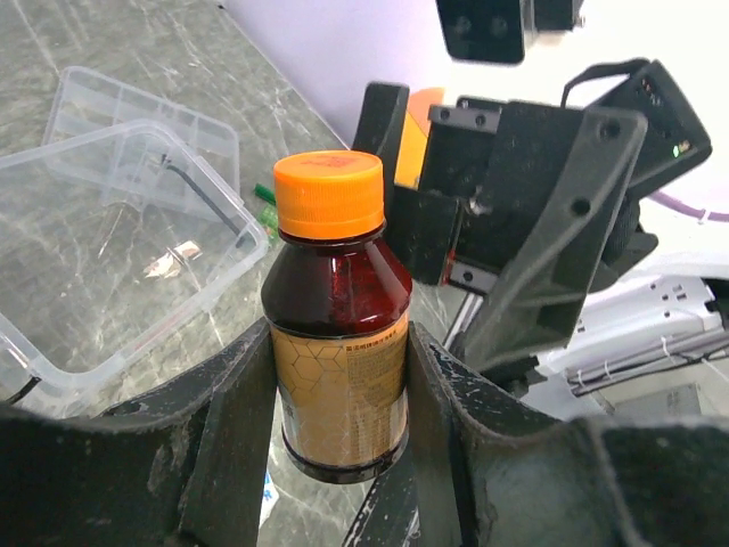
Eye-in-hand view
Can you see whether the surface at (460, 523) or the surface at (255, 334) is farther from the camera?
The surface at (255, 334)
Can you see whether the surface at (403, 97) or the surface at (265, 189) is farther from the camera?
The surface at (265, 189)
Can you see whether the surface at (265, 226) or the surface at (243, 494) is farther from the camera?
The surface at (265, 226)
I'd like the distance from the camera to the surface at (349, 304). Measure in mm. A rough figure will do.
113 millimeters
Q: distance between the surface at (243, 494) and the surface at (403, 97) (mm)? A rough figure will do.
190 millimeters
